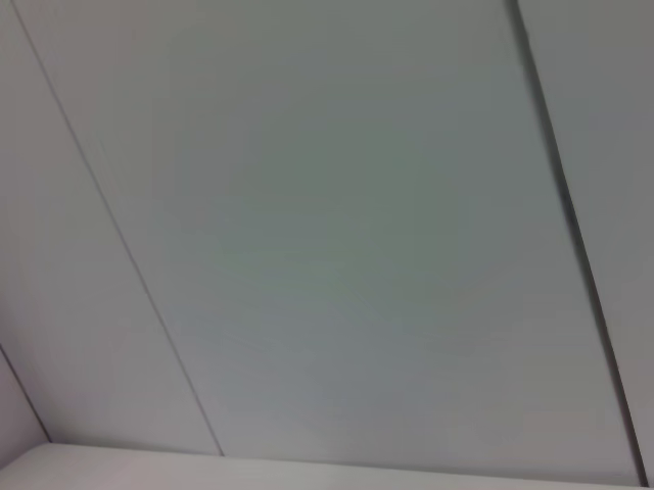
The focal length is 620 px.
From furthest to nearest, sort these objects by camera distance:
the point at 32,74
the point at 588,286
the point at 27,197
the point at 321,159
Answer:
the point at 27,197
the point at 32,74
the point at 321,159
the point at 588,286

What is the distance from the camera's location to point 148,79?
476 mm

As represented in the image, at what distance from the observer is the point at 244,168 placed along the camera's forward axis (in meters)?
0.461

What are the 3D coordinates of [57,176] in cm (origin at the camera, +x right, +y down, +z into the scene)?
(-26.2, -6.7, 59.4)

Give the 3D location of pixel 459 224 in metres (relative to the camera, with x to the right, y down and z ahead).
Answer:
(0.078, -0.014, 0.386)

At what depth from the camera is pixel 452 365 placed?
17.07 inches

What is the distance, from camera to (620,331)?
0.359 metres

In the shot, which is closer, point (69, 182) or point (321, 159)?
point (321, 159)

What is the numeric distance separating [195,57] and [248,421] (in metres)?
0.336

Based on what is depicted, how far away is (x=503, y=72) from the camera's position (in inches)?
13.20

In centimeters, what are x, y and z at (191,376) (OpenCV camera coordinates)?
(-14.0, 12.8, 61.2)

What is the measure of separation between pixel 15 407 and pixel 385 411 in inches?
24.96

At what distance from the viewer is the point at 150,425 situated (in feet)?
2.288

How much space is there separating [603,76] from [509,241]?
106mm

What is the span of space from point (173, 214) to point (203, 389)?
0.617ft

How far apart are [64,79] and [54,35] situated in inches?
1.40

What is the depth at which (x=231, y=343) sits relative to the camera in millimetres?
556

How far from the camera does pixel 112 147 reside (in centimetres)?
53.2

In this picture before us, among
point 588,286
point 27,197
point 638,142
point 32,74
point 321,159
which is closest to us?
point 638,142

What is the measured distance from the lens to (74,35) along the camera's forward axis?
1.646 ft

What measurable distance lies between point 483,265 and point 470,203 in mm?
42

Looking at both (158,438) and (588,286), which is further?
(158,438)

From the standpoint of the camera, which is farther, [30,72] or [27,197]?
[27,197]
